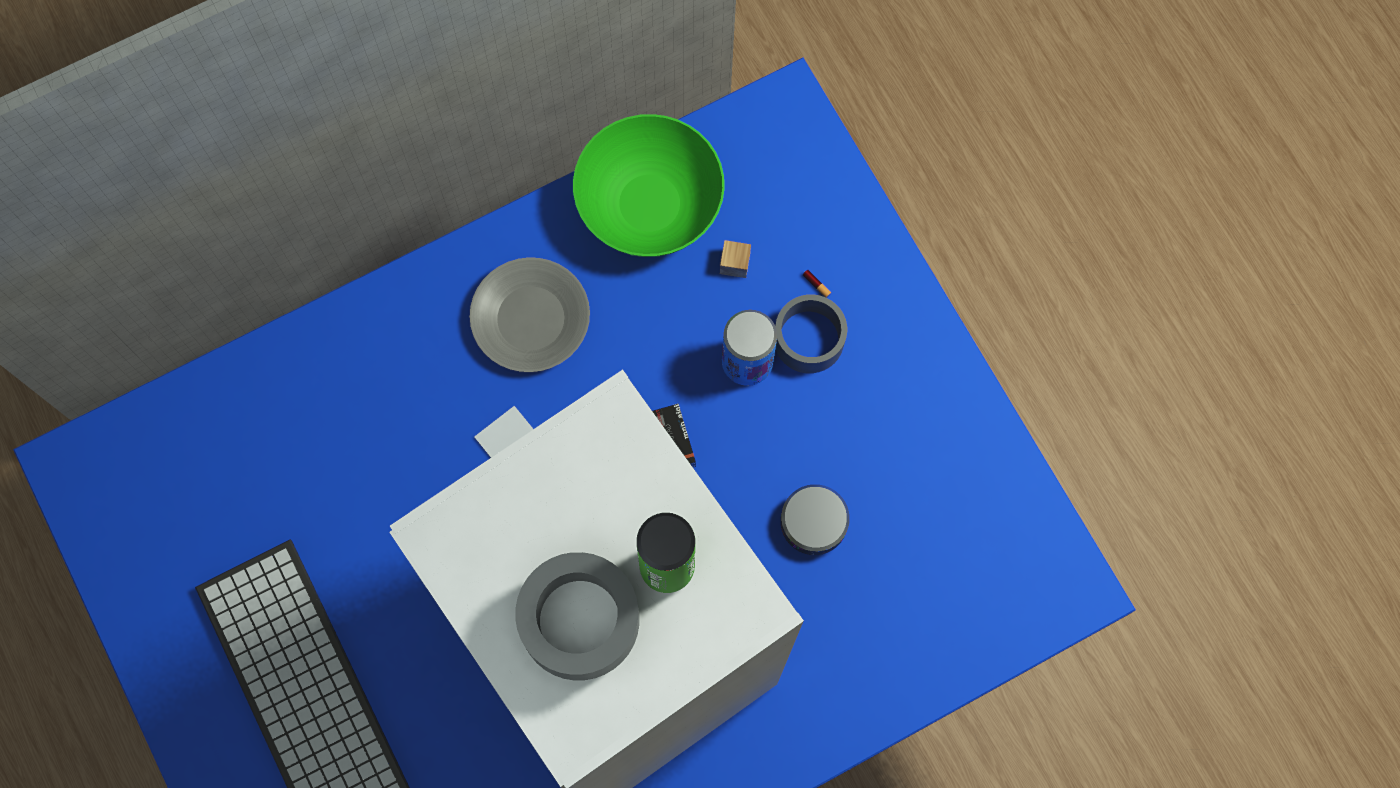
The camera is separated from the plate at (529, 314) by 8.0 feet.
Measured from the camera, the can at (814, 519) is 7.7 feet away.
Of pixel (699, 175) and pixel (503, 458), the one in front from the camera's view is pixel (503, 458).
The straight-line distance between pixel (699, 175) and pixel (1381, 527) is 4.6 feet.
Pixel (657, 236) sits 8.1 feet from the camera.
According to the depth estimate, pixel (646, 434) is 6.1 feet from the camera.
